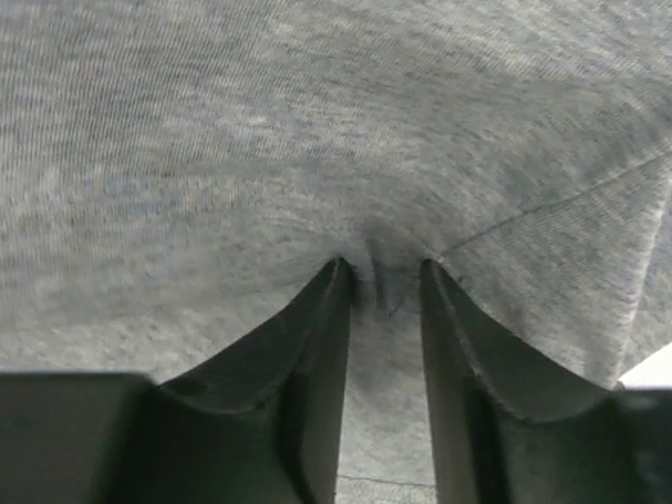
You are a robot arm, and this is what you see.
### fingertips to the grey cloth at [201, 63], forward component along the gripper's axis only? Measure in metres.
About 0.020 m.

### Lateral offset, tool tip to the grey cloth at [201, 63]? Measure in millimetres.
Left: 37 mm.

